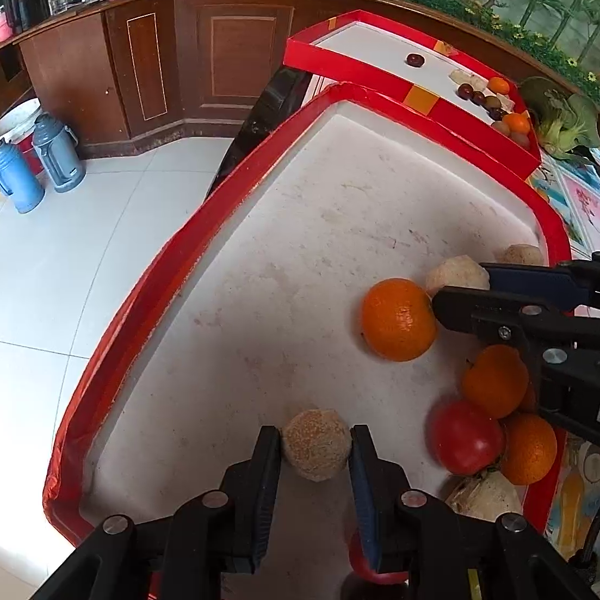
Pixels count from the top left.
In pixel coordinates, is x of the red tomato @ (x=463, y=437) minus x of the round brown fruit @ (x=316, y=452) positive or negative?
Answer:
Positive.
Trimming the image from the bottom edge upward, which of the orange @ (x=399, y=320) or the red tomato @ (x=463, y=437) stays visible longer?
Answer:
The orange.
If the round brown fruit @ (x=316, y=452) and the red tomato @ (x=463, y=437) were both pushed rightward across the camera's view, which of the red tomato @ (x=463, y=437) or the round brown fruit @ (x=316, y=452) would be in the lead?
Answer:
The red tomato.
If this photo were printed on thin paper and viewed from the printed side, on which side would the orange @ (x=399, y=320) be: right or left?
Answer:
Right.
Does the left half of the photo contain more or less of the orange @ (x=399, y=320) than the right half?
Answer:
Less.
